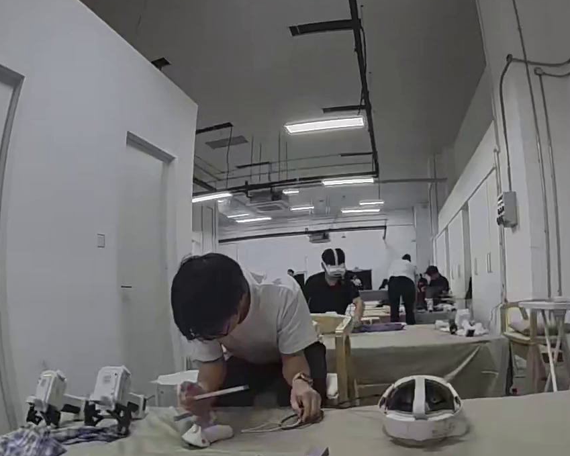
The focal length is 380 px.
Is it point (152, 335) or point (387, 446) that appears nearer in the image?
point (387, 446)

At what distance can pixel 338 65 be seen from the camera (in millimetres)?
6811

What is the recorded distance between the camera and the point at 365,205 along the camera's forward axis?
303.90 inches

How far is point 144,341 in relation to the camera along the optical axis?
319.6 cm

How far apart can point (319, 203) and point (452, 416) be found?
7.462 meters

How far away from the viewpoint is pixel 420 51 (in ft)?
20.054

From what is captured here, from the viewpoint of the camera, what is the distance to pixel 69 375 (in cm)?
223.8

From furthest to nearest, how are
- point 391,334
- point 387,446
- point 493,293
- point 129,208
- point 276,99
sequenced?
point 276,99 → point 493,293 → point 129,208 → point 391,334 → point 387,446

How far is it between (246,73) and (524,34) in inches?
189.88

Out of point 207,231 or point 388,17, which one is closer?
point 388,17

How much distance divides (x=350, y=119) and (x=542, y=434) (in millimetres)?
5708

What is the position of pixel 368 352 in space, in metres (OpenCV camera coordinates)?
(0.448, 0.679, 1.985)

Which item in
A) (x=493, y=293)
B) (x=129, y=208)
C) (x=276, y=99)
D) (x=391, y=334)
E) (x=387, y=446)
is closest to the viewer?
(x=387, y=446)

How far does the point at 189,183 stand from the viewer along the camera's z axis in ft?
14.009

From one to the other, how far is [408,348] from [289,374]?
1060 mm

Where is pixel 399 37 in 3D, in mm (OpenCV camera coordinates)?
(1650, -3290, 5879)

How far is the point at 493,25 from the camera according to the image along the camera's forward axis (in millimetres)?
4142

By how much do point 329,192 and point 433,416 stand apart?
24.562 ft

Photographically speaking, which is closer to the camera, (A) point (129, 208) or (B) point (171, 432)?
(B) point (171, 432)

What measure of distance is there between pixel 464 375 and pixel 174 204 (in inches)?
125.06

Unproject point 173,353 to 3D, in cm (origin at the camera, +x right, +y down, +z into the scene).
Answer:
(-114.0, 115.3, 359.2)

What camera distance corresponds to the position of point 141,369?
3067 mm

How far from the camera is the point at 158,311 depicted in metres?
3.489
